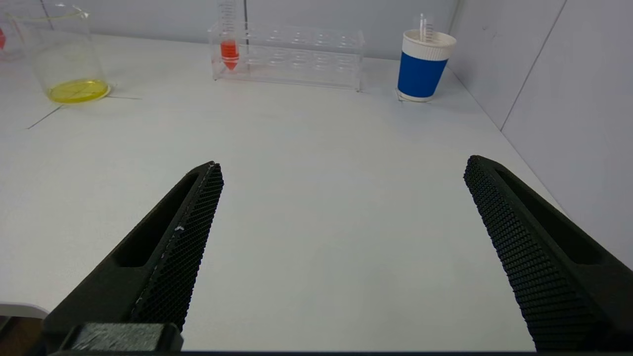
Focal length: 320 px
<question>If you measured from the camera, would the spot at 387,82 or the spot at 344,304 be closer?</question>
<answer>The spot at 344,304</answer>
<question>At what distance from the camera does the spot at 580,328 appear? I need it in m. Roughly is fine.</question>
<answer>0.07 m</answer>
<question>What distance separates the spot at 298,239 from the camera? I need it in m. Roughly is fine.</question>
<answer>0.28 m</answer>
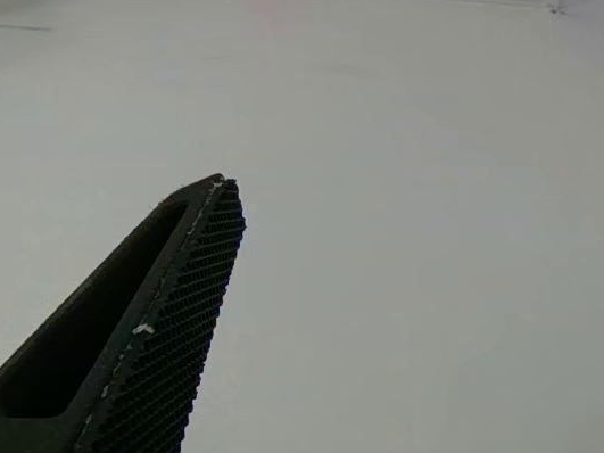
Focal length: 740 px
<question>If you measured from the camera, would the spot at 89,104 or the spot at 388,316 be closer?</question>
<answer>The spot at 388,316</answer>
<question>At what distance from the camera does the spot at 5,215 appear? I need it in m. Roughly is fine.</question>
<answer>0.35 m</answer>
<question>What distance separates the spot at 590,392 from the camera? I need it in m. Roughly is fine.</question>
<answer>0.25 m</answer>
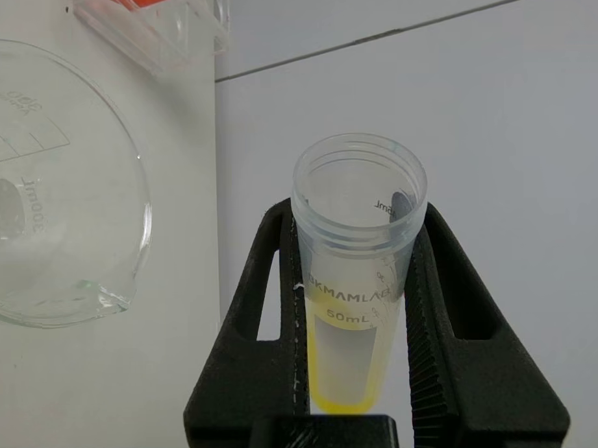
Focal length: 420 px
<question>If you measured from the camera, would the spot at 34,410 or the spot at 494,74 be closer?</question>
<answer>The spot at 34,410</answer>
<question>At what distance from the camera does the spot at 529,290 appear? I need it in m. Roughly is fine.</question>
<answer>0.32 m</answer>
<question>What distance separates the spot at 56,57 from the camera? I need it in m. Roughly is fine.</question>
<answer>0.26 m</answer>
